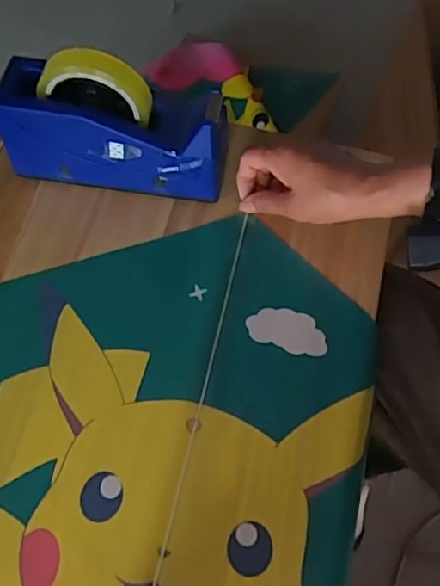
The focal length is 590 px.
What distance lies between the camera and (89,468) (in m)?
0.468

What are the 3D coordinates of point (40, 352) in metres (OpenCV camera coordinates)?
(-0.155, 0.051, 0.506)

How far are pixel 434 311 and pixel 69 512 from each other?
0.362m

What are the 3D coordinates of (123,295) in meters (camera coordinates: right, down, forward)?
(-0.087, 0.002, 0.525)

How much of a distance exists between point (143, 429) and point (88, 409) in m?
0.050

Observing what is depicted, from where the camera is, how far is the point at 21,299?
0.516 metres

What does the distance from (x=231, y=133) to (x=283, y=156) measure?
0.128 metres

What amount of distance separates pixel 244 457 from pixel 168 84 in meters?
0.936

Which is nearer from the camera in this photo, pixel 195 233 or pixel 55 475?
pixel 55 475

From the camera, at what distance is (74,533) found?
0.447m

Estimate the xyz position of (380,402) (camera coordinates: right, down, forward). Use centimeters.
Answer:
(15.0, 10.2, 55.7)

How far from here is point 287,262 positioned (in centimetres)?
54.9

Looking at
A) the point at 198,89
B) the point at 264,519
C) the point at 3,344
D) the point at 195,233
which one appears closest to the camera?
the point at 264,519

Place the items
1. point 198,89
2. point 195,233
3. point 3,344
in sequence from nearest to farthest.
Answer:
point 3,344, point 195,233, point 198,89

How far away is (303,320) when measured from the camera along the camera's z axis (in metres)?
0.530

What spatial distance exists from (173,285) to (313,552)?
247mm

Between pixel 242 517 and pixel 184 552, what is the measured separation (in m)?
0.051

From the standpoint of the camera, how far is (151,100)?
0.507 metres

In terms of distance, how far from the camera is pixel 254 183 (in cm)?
56.0

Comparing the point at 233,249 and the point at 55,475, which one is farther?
the point at 233,249

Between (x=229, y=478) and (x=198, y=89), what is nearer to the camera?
(x=229, y=478)

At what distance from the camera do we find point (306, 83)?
49.49 inches

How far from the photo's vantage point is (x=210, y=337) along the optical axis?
51.9 centimetres
